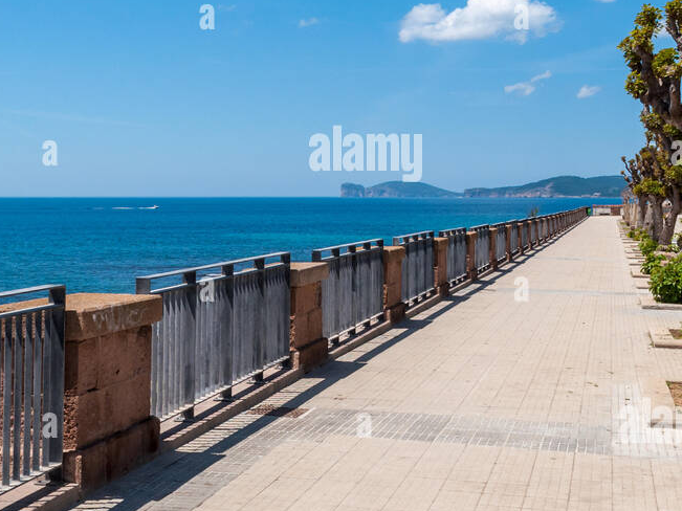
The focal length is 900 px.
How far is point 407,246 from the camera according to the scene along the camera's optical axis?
16428 millimetres

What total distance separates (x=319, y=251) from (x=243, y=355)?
8.52 ft

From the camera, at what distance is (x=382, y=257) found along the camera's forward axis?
1459 centimetres

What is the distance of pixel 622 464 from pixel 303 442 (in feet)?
8.73

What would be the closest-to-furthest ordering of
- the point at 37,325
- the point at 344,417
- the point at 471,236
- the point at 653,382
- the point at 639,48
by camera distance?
1. the point at 37,325
2. the point at 344,417
3. the point at 653,382
4. the point at 639,48
5. the point at 471,236

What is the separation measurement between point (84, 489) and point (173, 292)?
188cm

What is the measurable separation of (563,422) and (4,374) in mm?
5254

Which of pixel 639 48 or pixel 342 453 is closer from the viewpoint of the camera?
pixel 342 453

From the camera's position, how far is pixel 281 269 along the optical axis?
10.2m

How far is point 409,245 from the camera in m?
16.7

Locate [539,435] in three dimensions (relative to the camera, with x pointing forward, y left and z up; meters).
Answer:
(8.20, -1.79, -1.62)

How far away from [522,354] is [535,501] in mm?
6162

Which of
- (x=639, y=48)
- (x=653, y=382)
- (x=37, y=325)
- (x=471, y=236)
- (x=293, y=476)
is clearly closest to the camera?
(x=37, y=325)

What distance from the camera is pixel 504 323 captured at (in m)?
15.5

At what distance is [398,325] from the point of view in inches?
596

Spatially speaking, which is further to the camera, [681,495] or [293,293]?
[293,293]

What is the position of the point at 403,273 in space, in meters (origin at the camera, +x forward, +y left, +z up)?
(16.08, -1.13, -0.32)

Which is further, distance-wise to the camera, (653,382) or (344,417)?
(653,382)

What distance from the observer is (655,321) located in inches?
626

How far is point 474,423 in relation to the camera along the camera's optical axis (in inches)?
339

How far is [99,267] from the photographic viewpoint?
71.9 metres

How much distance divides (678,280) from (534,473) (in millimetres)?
11812

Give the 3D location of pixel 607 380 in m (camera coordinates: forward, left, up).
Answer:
(10.71, -3.16, -1.48)
